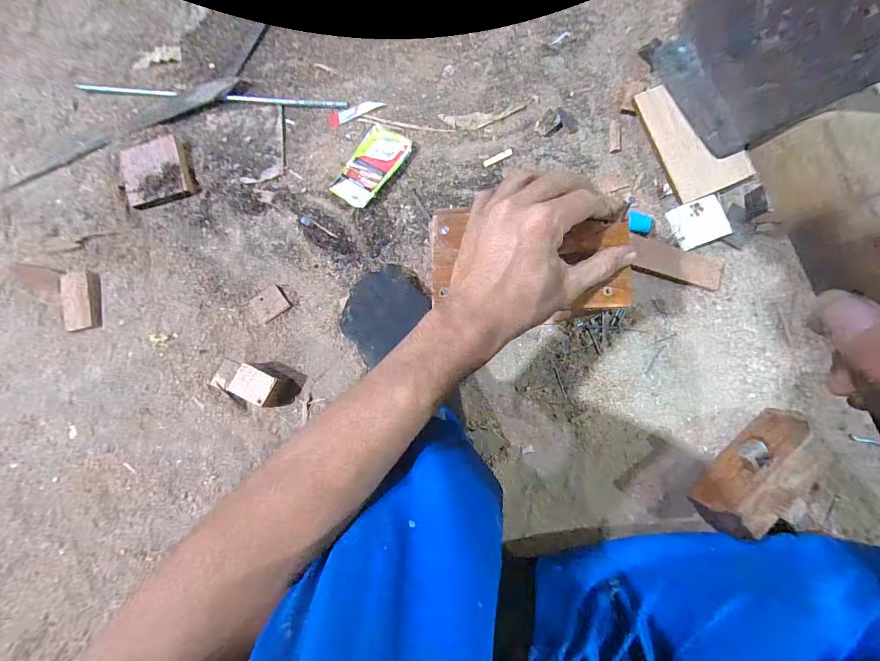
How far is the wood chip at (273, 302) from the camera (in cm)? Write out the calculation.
Edges: (254, 315), (285, 294)
Physical span: about 4.7 cm
Span in the image = sqrt((285 - 254)^2 + (315 - 294)^2) = 37 px
Focal length: about 390 px
Depth = focal length * physical span / span in the image = 390 * 4.7 / 37 = 49.5 cm
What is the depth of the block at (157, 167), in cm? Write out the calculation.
Edges: (122, 183), (190, 162)
Physical span: about 9.3 cm
Span in the image = sqrt((190 - 122)^2 + (183 - 162)^2) = 71 px
Depth = focal length * physical span / span in the image = 390 * 9.3 / 71 = 51.1 cm
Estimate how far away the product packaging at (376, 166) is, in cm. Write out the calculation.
Edges: (397, 132), (346, 203)
Physical span: about 11.1 cm
Span in the image = sqrt((397 - 346)^2 + (203 - 132)^2) = 87 px
Depth = focal length * physical span / span in the image = 390 * 11.1 / 87 = 49.8 cm
